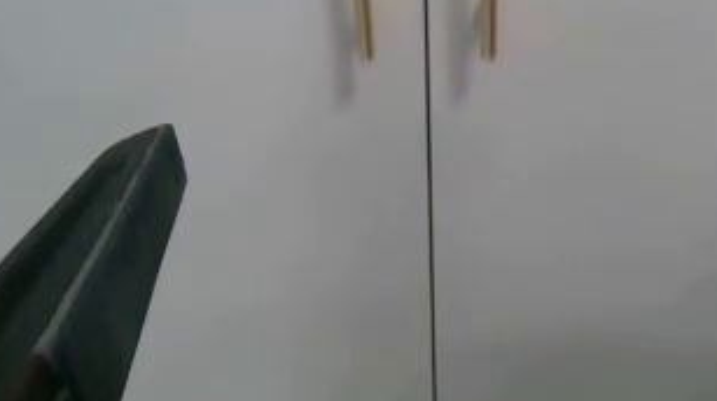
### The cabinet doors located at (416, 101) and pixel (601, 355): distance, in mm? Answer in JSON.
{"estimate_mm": 299}

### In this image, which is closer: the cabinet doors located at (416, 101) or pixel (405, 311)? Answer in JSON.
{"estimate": "cabinet doors located at (416, 101)"}

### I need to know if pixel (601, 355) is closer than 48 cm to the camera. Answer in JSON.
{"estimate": false}

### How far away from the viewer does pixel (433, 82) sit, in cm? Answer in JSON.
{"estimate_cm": 50.4}

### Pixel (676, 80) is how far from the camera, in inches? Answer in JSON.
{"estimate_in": 19.2}

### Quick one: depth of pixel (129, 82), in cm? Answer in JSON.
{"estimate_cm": 52.1}

